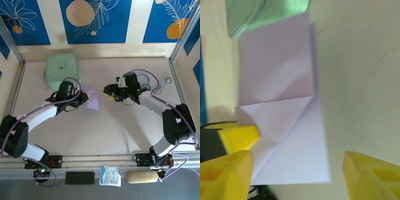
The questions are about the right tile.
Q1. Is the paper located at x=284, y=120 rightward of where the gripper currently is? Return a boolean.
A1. false

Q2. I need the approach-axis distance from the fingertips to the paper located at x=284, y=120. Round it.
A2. roughly 7 cm

